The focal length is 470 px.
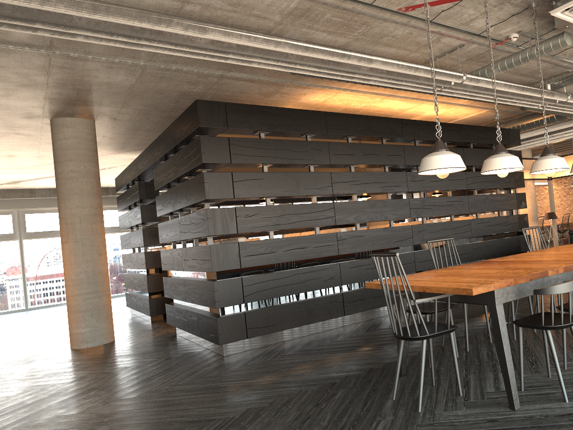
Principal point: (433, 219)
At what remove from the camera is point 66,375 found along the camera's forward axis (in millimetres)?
4838

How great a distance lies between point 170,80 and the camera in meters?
5.28

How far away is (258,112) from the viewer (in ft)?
17.5

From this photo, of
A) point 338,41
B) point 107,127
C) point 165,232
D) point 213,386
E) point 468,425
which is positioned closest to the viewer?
point 468,425

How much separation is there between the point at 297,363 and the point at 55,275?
12000 millimetres

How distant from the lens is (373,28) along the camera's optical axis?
445 centimetres

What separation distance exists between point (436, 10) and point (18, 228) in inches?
531

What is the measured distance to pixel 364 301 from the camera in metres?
6.09

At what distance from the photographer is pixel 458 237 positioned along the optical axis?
7.30m

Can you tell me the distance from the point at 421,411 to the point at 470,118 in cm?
671

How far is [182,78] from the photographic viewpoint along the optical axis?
525 centimetres

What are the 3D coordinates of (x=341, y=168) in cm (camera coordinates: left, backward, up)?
(220, -1098, 120)

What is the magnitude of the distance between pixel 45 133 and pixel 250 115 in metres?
4.06

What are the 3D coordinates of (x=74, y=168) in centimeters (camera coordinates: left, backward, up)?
(484, -626, 68)

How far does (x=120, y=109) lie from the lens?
6137 mm

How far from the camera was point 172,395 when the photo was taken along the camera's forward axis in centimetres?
381

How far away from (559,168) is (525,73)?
2730 mm

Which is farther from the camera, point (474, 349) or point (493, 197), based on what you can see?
point (493, 197)

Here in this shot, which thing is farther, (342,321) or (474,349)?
(342,321)

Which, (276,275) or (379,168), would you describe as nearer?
(276,275)

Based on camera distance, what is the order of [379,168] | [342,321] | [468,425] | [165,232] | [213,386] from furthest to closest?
1. [379,168]
2. [165,232]
3. [342,321]
4. [213,386]
5. [468,425]

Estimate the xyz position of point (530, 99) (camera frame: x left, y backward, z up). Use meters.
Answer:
(-1.28, -6.21, 1.60)

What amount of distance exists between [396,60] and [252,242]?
254 centimetres
